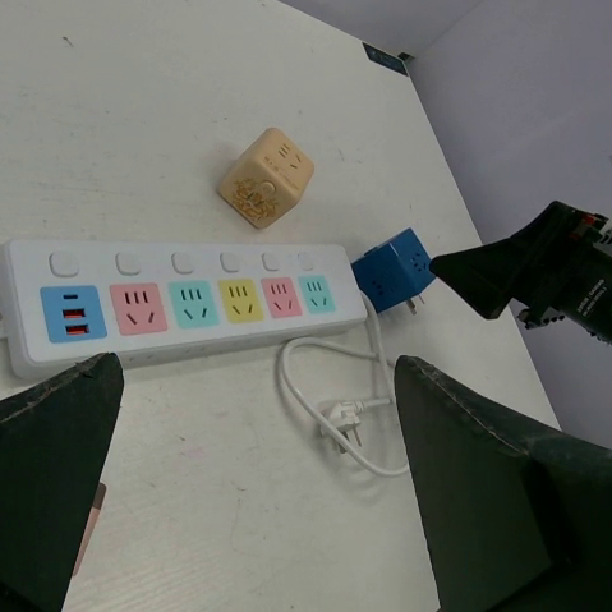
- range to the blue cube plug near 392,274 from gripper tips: 0.366 meters
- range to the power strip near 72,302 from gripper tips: 0.184 meters
